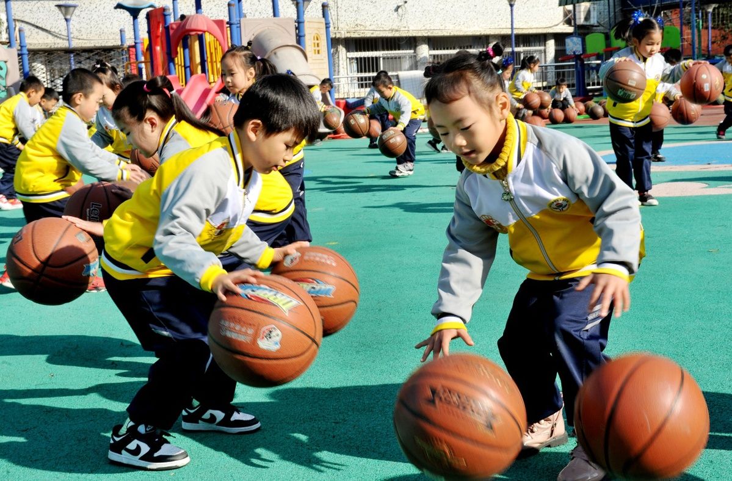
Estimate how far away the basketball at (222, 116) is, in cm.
678.5
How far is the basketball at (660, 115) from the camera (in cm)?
968.8
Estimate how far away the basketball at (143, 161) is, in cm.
609.4
